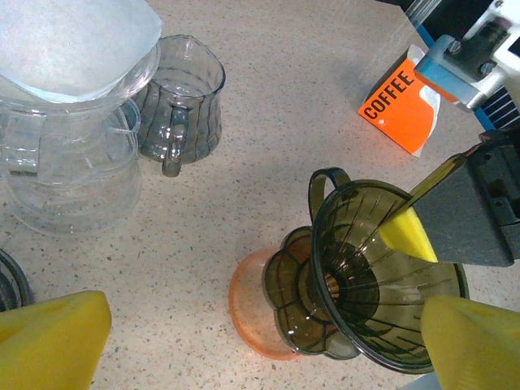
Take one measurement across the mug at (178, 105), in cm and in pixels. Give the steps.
Physical size ≈ 14.0 cm
Opposite edges: (173, 177), (183, 35)
Size in the image = √((183 - 173)² + (177 - 35)²) = 142 px
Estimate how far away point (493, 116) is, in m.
0.691
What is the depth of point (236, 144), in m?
0.388
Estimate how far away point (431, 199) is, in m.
0.173
